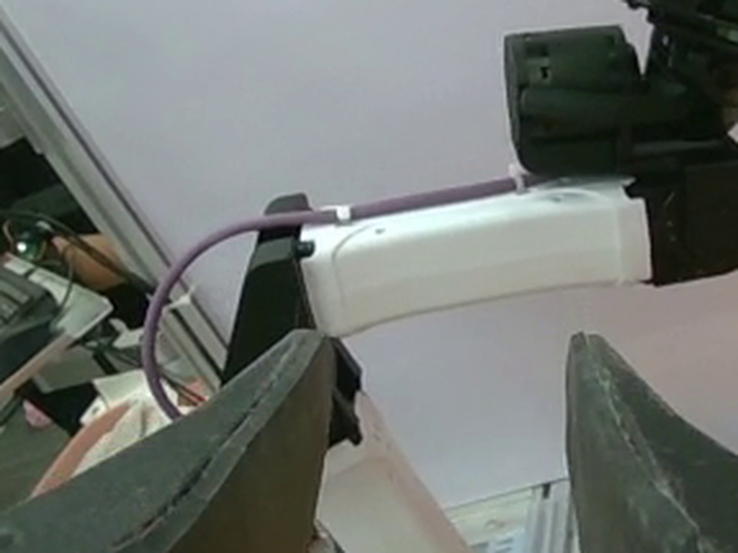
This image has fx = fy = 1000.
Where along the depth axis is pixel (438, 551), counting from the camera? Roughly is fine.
60 centimetres.
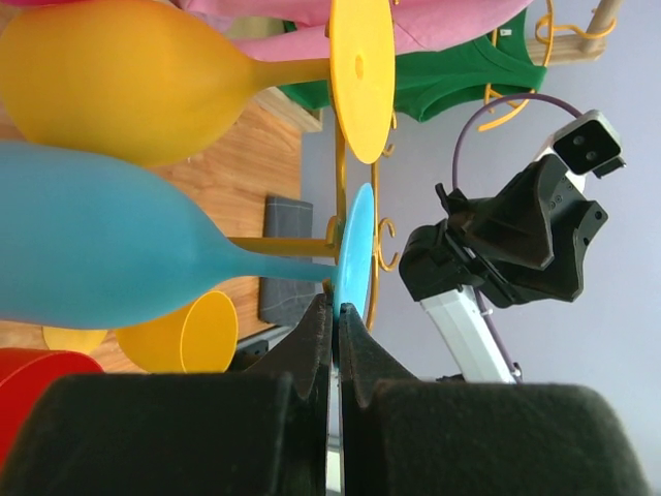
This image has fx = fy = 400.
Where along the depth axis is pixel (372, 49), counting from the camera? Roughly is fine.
15 centimetres.
